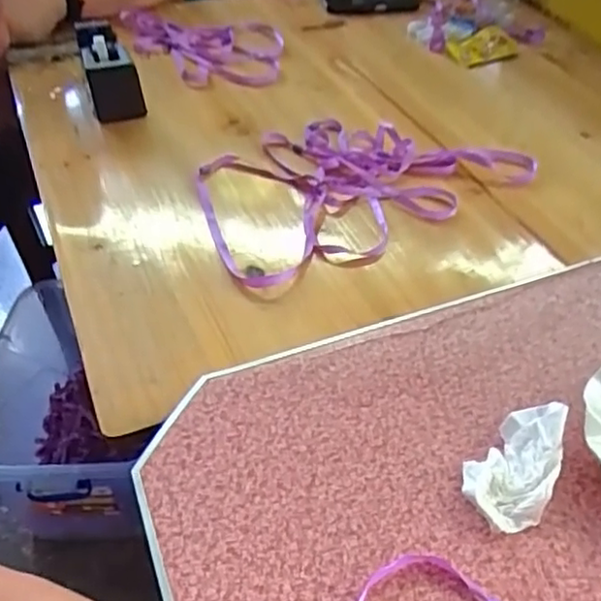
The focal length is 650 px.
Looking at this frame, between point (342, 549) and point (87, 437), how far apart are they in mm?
942

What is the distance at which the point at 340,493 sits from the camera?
1.426ft

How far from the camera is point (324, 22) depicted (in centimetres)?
107.4

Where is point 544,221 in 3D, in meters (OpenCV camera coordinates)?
(0.263, -0.085, 0.689)

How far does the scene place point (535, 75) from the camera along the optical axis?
97.1 centimetres

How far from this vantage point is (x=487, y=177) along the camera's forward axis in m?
0.76

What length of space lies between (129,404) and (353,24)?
76.4 cm

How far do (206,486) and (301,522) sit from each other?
73mm

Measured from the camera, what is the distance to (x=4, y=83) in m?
1.06

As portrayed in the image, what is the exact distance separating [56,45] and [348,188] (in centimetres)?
56.5

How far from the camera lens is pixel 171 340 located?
1.992ft

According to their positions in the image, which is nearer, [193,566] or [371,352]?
[193,566]

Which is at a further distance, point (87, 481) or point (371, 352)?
point (87, 481)

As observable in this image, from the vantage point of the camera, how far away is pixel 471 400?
0.49 meters

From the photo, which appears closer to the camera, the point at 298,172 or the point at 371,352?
the point at 371,352

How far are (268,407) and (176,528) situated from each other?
4.51 inches

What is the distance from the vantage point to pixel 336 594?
38.1 cm

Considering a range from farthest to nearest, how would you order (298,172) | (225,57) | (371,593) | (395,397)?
(225,57) → (298,172) → (395,397) → (371,593)

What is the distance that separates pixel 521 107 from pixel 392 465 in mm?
755

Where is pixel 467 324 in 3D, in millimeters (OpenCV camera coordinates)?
(143, 20, 545)

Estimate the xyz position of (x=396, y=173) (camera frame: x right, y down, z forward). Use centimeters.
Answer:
(11.3, -14.4, 76.5)

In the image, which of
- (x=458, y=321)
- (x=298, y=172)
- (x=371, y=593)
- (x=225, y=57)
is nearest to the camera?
(x=371, y=593)

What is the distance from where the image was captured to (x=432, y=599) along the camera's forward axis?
1.222ft
